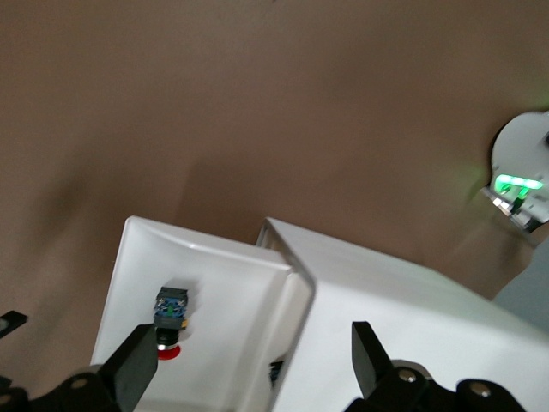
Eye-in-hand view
From the tips of the fingers, how far is it to the drawer located at column 136, row 257 (centimeters)? -> 25.9
